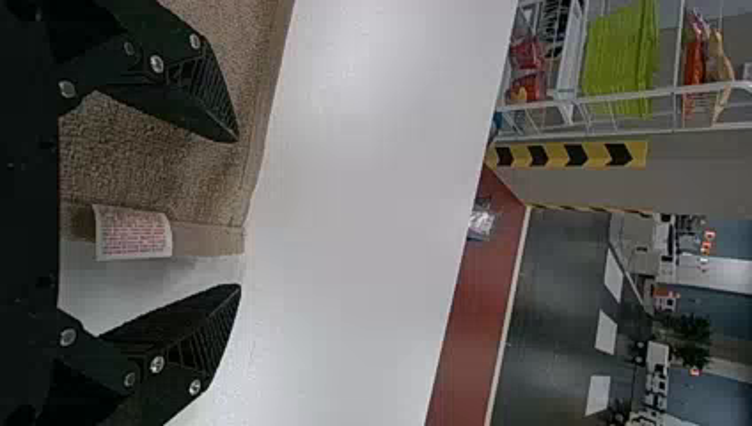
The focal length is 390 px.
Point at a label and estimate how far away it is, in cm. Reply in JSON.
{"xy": [132, 235], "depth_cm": 15.8}
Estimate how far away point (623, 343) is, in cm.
784.9
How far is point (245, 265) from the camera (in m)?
0.221
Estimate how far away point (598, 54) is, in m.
1.323
